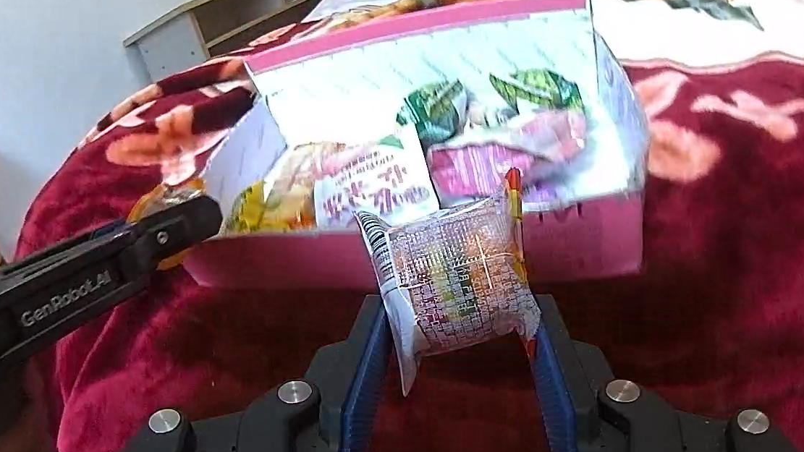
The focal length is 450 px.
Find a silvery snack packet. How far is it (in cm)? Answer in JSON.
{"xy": [454, 287], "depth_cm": 10.7}
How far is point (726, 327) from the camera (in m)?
0.16
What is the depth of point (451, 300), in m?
0.11
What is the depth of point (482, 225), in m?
0.11
